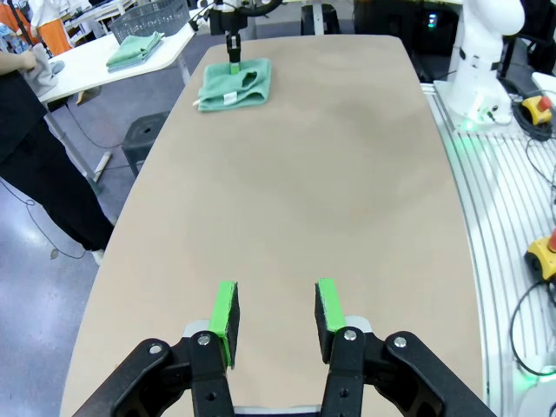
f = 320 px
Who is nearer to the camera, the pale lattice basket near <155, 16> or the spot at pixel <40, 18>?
pale lattice basket near <155, 16>
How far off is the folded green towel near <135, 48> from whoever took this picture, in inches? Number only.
37
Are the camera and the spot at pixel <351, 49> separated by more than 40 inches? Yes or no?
no
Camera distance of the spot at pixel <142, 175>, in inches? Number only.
24
